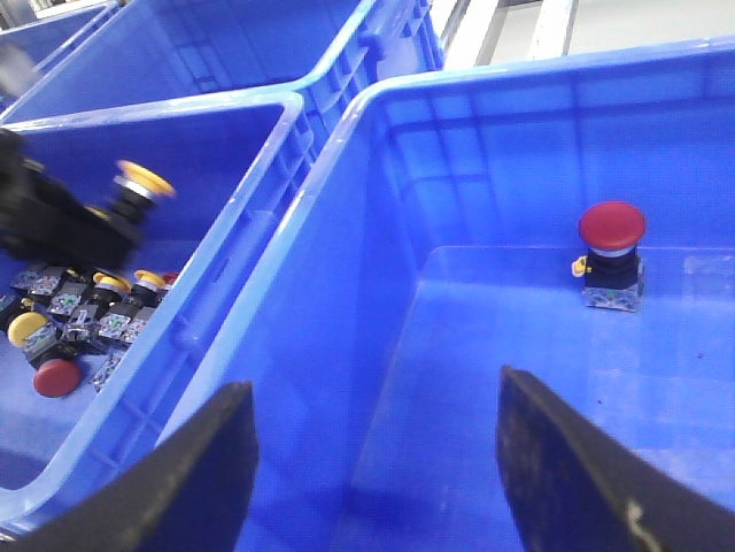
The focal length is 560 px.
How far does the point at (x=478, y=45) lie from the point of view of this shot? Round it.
The depth of the point at (x=478, y=45) is 26 in.
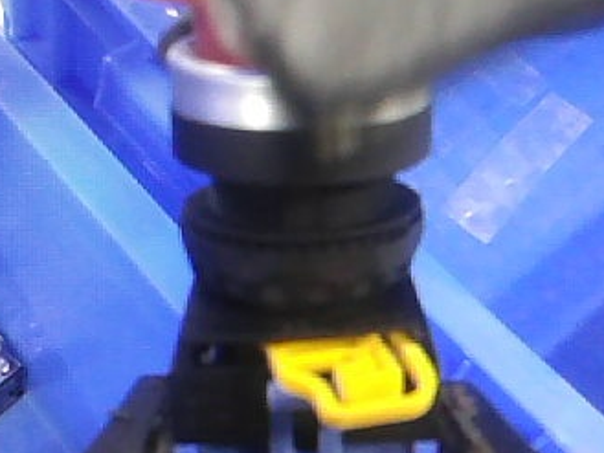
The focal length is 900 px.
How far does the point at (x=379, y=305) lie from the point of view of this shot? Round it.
The depth of the point at (x=379, y=305) is 4 in.
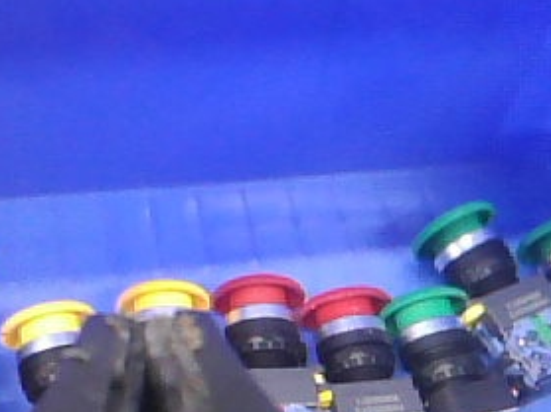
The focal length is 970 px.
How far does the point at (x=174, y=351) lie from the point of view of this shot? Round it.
The depth of the point at (x=174, y=351) is 4 in.
